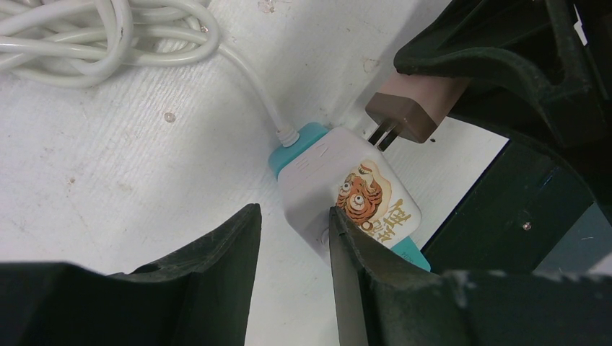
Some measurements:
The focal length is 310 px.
* **real distance the point at 573,242 to the point at 369,331:** 38.4 cm
* **the point at 536,235 depth:** 31.1 cm
* **depth reading for the point at 123,14:** 14.6 cm
* **nearer of the point at 369,331 and the point at 573,242:** the point at 369,331
* **viewer distance to the point at 471,187:** 28.3 cm
* **est. distance the point at 123,14 to the point at 471,187:** 28.8 cm
